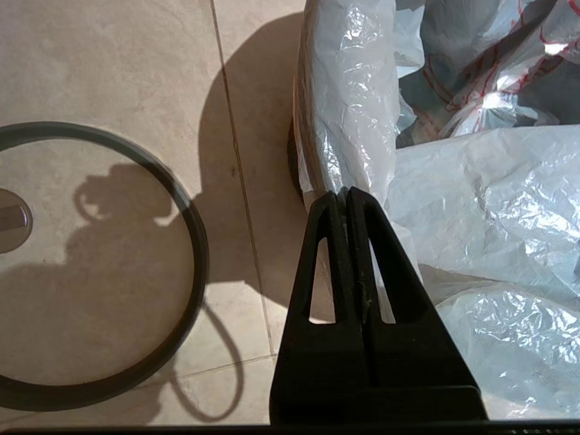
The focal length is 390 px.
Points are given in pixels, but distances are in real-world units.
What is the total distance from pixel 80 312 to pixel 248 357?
0.552 ft

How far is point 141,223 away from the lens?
37.8 centimetres

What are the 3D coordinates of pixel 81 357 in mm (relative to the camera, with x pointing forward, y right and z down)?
(379, -200, 135)

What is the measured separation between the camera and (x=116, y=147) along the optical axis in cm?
36.7

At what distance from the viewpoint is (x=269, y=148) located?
0.396 meters

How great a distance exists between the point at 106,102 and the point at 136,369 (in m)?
0.257

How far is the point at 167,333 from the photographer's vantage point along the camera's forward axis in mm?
391

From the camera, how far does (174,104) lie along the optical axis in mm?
374

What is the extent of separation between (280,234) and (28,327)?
24.9 cm

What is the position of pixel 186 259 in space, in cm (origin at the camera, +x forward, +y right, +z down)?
(38.8, -10.2, 4.1)

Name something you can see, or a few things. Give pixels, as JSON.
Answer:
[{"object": "bin", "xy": [301, 148]}, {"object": "new bag", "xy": [525, 199]}, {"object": "grey ring", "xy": [196, 254]}]

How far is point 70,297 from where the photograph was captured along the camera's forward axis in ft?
1.222

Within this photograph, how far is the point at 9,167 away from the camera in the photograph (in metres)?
0.354

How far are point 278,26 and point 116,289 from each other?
0.982ft

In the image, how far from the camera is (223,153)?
0.386 metres
